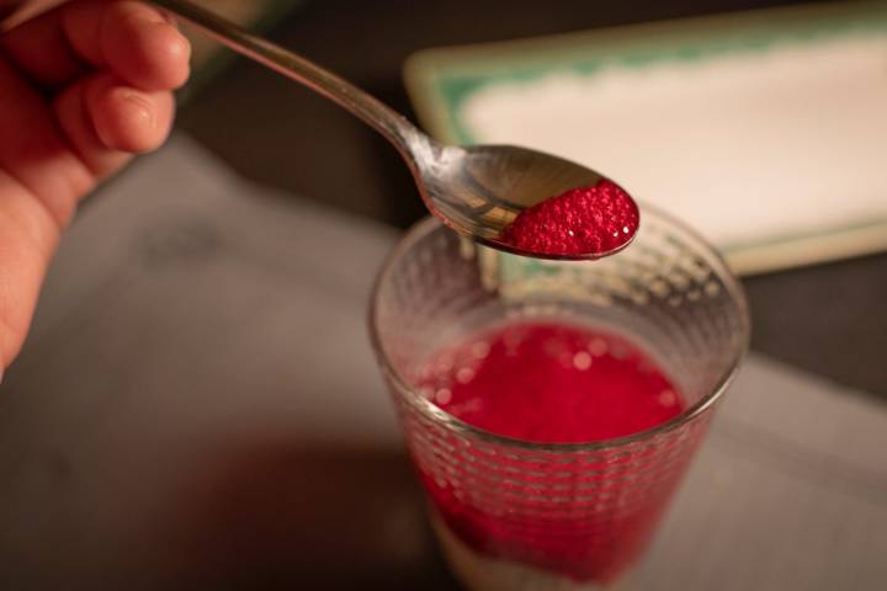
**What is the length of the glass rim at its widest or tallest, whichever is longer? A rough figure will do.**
0.08 m

